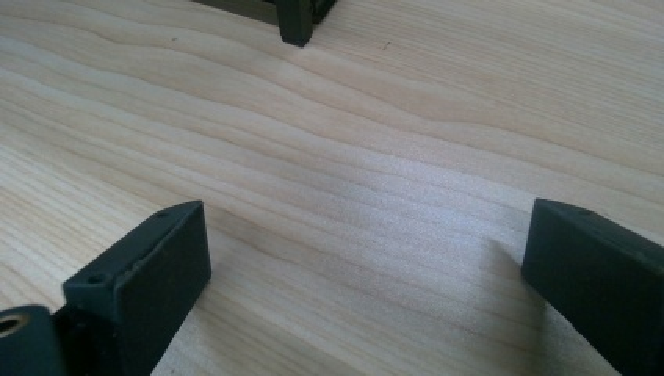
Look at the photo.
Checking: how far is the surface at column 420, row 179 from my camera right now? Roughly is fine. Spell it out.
One hundred thirty-eight millimetres

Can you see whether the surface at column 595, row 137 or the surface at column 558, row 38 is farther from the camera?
The surface at column 558, row 38

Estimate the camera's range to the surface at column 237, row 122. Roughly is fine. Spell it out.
One hundred fifty millimetres

